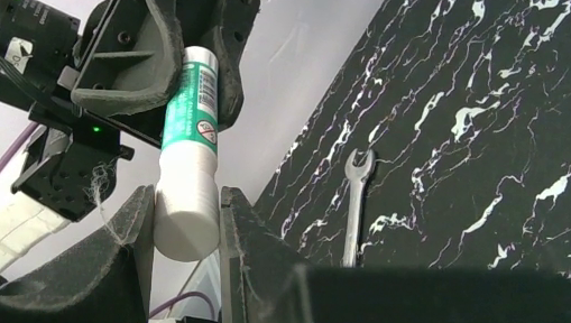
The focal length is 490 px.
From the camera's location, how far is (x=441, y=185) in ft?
1.79

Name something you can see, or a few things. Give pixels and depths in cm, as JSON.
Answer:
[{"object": "wrench", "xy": [353, 206], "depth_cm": 63.1}]

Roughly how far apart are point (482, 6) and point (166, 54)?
0.50 metres

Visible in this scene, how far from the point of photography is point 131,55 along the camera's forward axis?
8.28 inches

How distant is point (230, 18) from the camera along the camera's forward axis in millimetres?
255

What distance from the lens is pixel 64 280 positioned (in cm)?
7.2

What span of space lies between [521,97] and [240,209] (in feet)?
1.51

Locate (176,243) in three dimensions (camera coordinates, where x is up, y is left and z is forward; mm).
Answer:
(-23, 31, 136)

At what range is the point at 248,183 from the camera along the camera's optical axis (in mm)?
854

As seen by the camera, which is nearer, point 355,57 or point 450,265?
point 450,265

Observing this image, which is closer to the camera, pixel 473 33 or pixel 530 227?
pixel 530 227

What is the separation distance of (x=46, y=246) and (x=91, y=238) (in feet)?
2.57

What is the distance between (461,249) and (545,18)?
0.24 metres

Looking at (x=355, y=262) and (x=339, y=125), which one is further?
(x=339, y=125)

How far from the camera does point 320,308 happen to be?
37 millimetres

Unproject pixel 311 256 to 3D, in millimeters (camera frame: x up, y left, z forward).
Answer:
(-126, -32, 671)

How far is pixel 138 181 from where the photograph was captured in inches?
31.07

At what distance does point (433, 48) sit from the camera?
62.1 centimetres
